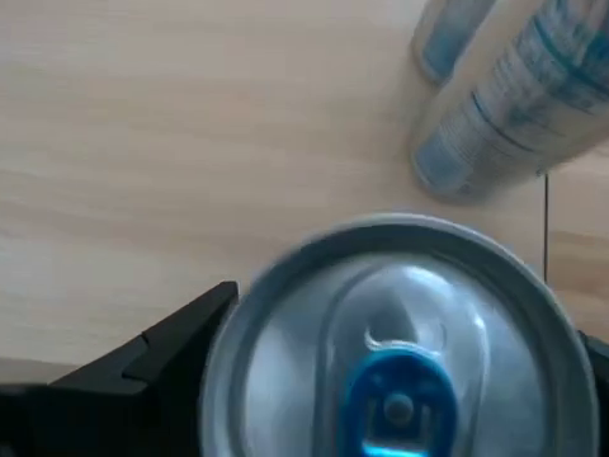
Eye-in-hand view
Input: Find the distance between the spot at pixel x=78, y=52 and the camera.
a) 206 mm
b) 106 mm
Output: a)
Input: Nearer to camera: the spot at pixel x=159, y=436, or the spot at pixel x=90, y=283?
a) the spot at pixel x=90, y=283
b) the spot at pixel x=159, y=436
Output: b)
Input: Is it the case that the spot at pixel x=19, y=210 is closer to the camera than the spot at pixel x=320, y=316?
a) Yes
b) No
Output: b)
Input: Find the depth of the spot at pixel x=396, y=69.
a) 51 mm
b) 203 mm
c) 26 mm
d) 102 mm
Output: b)
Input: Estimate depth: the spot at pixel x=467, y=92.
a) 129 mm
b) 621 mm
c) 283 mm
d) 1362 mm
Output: a)
